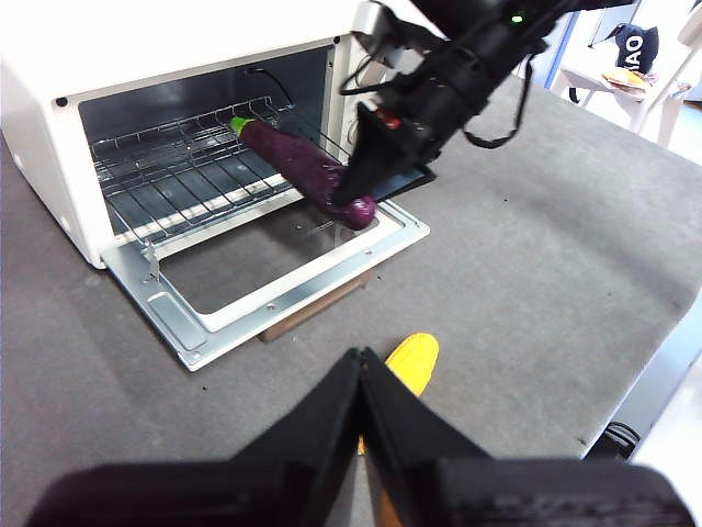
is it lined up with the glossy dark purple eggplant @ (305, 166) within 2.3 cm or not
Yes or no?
No
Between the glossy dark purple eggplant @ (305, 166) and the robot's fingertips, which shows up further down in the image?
The robot's fingertips
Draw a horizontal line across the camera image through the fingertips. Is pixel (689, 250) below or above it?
Above
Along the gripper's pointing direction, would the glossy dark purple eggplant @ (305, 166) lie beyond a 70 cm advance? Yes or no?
No
